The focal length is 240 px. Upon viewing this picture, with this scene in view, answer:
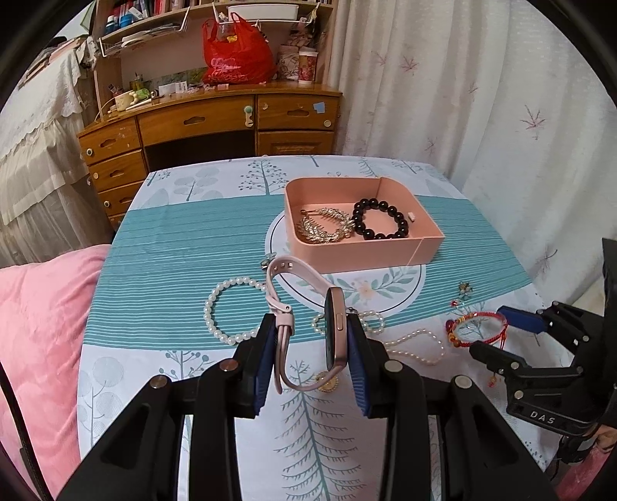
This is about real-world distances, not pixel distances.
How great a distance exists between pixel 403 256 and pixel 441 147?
43.4 centimetres

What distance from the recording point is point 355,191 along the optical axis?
33.2cm

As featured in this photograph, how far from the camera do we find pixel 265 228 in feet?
0.98

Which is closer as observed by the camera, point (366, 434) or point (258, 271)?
point (366, 434)

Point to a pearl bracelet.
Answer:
[228,308]

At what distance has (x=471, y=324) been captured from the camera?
0.23 metres

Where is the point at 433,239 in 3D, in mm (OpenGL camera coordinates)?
(146, 25, -245)

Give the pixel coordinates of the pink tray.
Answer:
(385, 253)

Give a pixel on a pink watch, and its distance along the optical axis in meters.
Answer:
(334, 331), 0.109 meters

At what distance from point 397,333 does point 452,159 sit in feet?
1.66

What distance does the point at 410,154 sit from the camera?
2.009 ft

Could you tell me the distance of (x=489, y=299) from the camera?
0.25 metres

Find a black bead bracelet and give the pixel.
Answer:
(380,218)

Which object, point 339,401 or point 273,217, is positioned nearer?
point 339,401

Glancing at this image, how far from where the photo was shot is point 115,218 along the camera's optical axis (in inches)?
36.20

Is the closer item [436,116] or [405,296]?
[405,296]

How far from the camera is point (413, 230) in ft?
1.00

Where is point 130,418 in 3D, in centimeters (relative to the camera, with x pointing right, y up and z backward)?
(-5.1, -4.6, -4.3)

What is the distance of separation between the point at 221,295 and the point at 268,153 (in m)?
0.85

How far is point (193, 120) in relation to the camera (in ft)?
2.38

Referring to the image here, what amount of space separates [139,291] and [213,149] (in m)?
0.84
